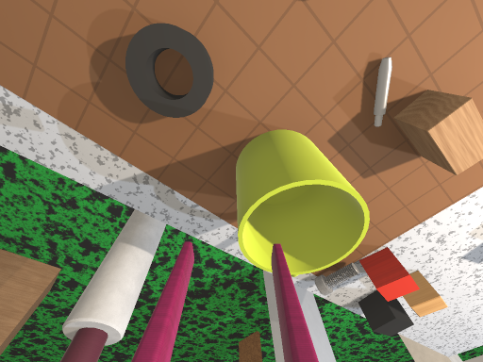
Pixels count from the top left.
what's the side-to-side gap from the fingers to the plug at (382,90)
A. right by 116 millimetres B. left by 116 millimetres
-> A
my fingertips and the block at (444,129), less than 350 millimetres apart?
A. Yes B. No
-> A
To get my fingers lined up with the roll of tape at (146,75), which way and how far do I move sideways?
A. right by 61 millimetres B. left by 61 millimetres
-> B
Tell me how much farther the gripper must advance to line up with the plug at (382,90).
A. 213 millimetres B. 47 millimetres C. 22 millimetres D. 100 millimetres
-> D
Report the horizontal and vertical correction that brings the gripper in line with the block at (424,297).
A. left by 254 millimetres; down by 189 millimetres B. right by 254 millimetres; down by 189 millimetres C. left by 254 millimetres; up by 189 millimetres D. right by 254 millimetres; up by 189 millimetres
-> B
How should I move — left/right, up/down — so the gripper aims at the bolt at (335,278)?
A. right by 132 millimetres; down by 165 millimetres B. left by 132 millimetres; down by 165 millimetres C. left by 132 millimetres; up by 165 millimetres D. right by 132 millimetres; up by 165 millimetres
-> A
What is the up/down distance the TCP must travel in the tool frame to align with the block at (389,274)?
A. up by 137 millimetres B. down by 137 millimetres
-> B
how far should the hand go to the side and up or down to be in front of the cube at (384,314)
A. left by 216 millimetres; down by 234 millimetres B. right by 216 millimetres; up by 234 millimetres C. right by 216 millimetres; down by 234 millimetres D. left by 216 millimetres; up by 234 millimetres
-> C
